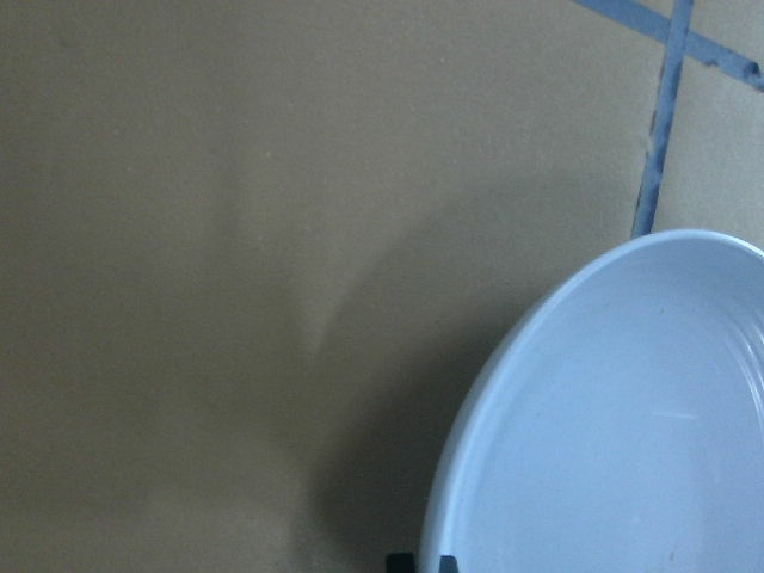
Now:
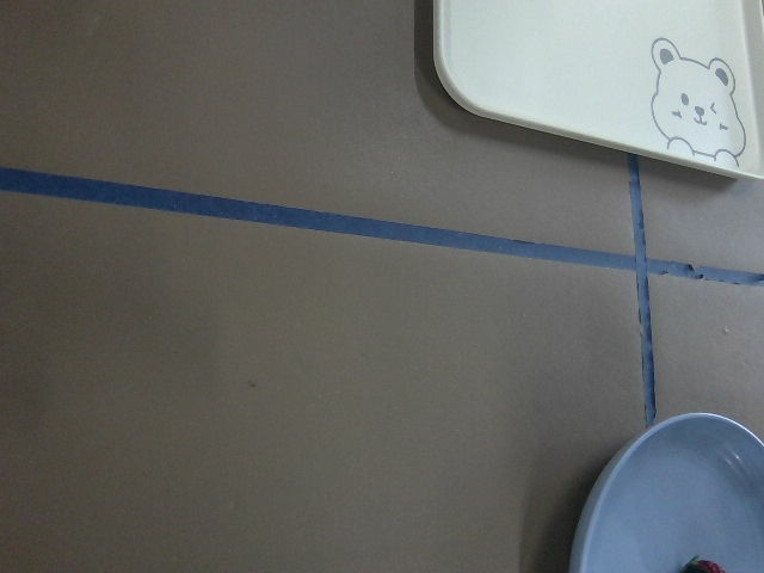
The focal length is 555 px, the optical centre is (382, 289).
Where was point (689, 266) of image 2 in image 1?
[754, 67]
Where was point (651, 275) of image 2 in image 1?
[689, 60]
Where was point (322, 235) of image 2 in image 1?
out of view
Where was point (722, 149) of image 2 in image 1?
out of view
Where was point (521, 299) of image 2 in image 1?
[442, 25]
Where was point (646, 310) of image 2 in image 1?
[666, 117]
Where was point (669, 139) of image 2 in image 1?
out of view
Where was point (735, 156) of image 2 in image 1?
out of view
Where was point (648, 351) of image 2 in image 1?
[653, 184]
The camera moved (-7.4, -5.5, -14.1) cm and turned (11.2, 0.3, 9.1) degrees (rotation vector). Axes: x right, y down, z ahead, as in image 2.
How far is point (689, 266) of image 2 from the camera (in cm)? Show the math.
In image 1: (754, 67)
Lens distortion: small
Without the rotation = (754, 67) rotated by (-11.2, -0.3, -9.1) degrees = (697, 134)
Parallax in y = 134 − 266 = -132 px
Pixels from centre = 134 − 289 = -155 px
Depth = (focal length × move down − pixels from centre × move ahead) / parallax = (555 × (-5.5) − (-155) × (-14.1)) / (-132) = (-3052.5 − 2185.5) / (-132) = -5238 / (-132) = 39.7 cm
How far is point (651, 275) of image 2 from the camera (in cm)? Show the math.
In image 1: (689, 60)
Lens distortion: small
Without the rotation = (689, 60) rotated by (-11.2, -0.3, -9.1) degrees = (636, 138)
Parallax in y = 138 − 275 = -137 px
Pixels from centre = 138 − 289 = -151 px
Depth = (focal length × move down − pixels from centre × move ahead) / parallax = (555 × (-5.5) − (-151) × (-14.1)) / (-137) = (-3052.5 − 2129.1) / (-137) = -5181.6 / (-137) = 37.8 cm
